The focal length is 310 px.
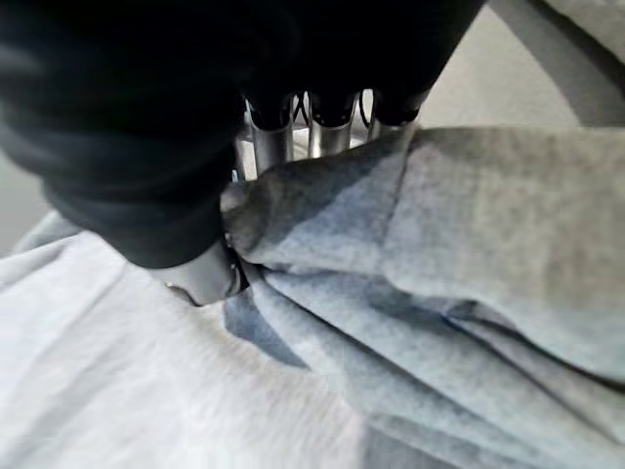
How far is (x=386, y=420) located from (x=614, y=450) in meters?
0.067

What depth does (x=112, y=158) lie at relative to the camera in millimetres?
51

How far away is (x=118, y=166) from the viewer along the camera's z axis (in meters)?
0.053

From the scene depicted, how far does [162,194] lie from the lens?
0.205ft

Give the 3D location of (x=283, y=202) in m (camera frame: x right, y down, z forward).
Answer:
(-0.004, -0.014, 0.094)

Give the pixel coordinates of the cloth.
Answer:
[439, 244]

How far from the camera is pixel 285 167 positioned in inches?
3.80

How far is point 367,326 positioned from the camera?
0.099m

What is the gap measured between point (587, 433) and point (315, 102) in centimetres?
12.3

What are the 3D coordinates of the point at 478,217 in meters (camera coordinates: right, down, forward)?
(0.045, -0.008, 0.077)

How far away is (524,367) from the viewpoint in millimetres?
88

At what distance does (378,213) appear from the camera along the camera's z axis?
85 millimetres

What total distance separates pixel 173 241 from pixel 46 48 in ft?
0.143

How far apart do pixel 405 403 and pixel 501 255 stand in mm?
62

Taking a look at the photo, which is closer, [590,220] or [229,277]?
[590,220]

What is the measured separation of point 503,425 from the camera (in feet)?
0.303

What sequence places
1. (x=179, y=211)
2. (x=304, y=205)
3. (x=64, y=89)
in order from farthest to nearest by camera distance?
(x=304, y=205) → (x=179, y=211) → (x=64, y=89)
